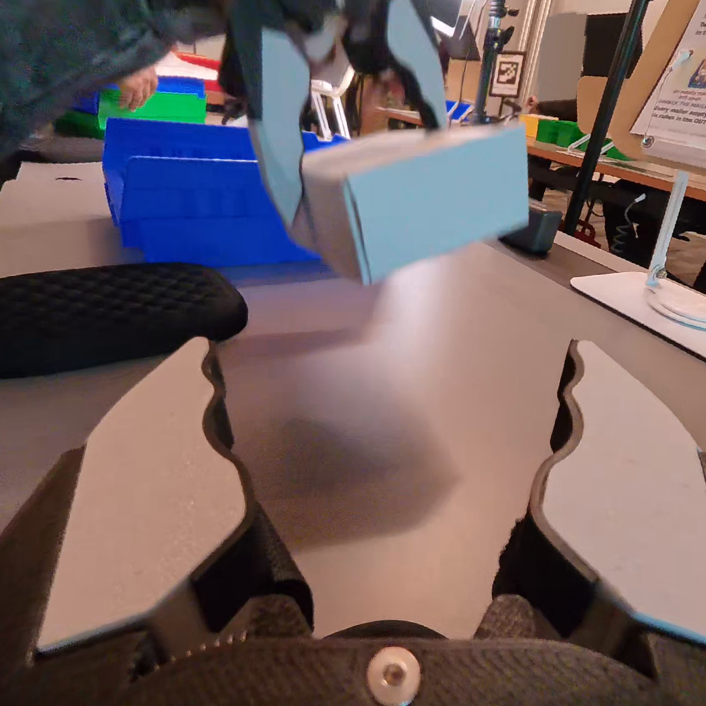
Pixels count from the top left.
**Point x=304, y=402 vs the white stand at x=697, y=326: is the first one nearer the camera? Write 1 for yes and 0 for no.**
1

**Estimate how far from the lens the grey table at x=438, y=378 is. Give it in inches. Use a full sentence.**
From the lens, the grey table at x=438, y=378 is about 13.1 inches away.

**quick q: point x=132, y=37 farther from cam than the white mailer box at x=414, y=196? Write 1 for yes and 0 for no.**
1

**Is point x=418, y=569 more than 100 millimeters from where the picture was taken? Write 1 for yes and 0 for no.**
1

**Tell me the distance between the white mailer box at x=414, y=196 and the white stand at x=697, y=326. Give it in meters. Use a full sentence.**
The distance from the white mailer box at x=414, y=196 to the white stand at x=697, y=326 is 0.396 meters.

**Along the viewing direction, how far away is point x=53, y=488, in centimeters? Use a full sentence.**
Measured from the camera, point x=53, y=488 is 8.1 centimeters away.

